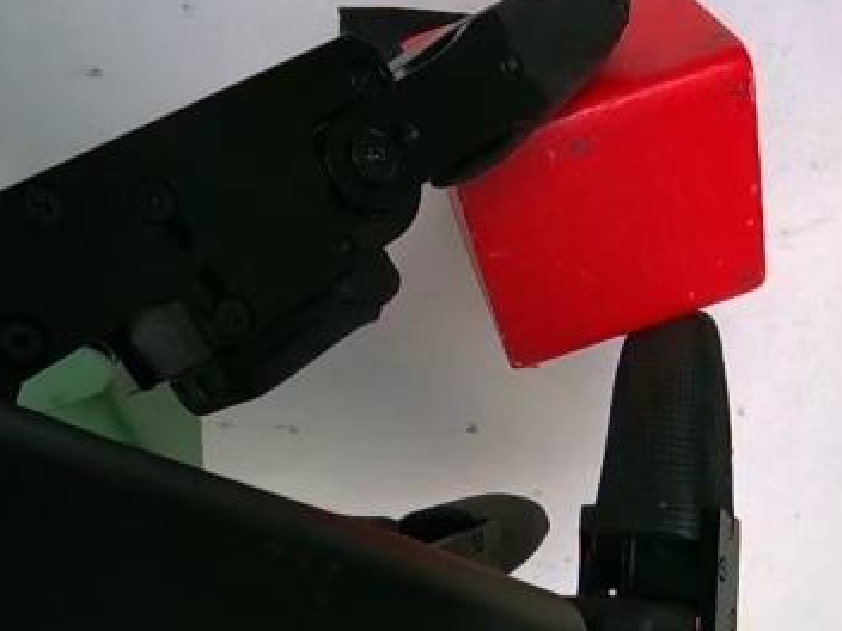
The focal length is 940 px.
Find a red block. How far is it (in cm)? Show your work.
Location: (615, 225)
Opposite edges: (458, 208), (755, 107)
Size in the image = sqrt((755 - 458)^2 + (208 - 107)^2) = 314 px
Actual size: about 5.2 cm
Distance = focal length * actual size / size in the image = 940 * 5.2 / 314 = 15.6 cm
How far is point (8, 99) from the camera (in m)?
0.170
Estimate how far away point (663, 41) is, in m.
0.156
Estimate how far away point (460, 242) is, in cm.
21.6
